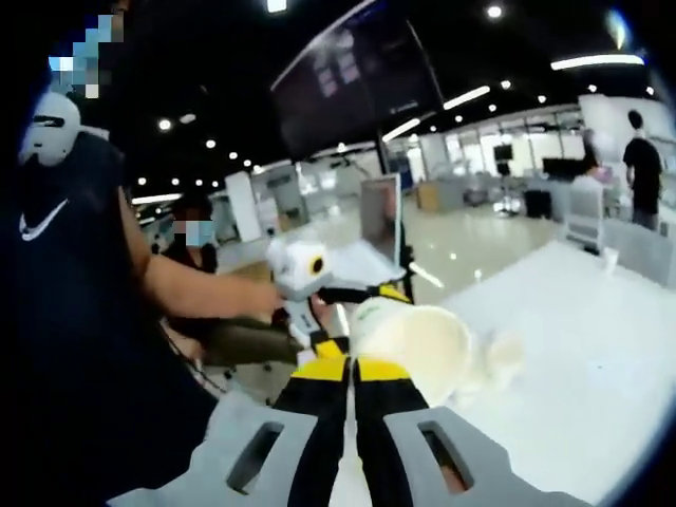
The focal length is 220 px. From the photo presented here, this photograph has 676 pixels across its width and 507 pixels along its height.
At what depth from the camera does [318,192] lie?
6031 mm

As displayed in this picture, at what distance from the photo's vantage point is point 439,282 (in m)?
2.41

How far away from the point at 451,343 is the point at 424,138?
6.04 meters

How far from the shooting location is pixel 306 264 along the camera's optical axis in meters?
0.28

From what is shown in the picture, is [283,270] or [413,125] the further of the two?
[413,125]

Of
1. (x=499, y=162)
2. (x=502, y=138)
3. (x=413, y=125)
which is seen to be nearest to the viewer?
(x=499, y=162)

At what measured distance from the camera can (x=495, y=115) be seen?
12.529ft

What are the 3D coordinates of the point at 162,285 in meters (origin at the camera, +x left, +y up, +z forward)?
(0.317, -0.049, 0.278)

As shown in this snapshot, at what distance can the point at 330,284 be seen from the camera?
13.21 inches

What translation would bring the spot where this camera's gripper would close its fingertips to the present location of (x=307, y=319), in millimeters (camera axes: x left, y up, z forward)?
(62, -22, 137)

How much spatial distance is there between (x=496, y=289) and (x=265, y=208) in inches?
256.83

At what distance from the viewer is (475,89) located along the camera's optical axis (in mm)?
2676

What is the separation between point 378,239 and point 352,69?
1.569 feet

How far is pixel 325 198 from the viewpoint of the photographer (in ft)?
19.90

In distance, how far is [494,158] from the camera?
11.325 ft

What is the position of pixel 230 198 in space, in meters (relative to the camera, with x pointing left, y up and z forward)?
(3.469, 1.718, 5.738)

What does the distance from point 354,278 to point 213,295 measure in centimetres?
36.2

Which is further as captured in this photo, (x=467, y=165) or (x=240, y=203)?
(x=240, y=203)

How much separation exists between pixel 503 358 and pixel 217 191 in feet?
23.18

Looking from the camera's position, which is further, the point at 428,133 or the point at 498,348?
the point at 428,133

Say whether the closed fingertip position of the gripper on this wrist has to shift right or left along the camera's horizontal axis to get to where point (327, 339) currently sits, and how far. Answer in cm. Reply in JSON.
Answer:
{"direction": "left", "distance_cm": 3.5}

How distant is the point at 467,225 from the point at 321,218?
389.9cm

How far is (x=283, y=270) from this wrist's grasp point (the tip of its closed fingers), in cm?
18.4

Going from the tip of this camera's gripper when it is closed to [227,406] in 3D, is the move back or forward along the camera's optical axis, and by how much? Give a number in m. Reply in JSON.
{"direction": "forward", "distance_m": 0.126}

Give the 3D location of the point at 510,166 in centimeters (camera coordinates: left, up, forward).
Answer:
(-310.2, 174.1, 322.6)

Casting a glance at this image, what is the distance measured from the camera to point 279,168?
5.87 meters

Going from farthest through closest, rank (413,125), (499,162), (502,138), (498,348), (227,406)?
(413,125) > (502,138) > (499,162) > (498,348) > (227,406)
